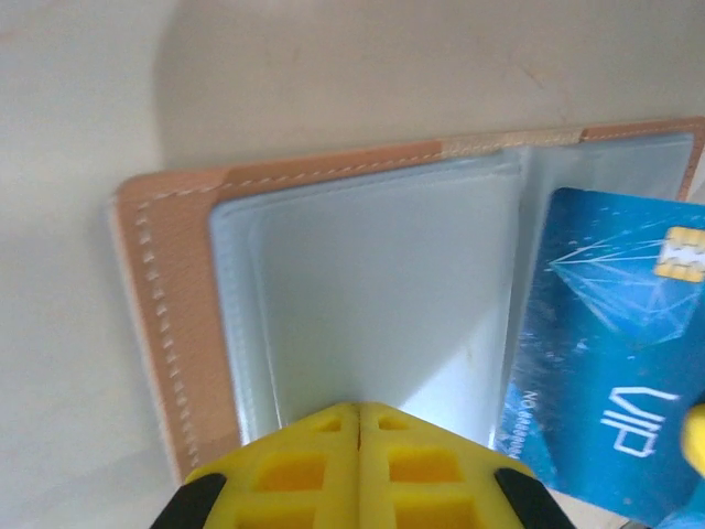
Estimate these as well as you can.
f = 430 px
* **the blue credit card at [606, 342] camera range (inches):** 4
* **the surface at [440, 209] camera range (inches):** 3
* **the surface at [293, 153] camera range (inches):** 3
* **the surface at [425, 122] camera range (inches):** 3
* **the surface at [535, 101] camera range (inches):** 4
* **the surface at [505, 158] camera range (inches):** 4
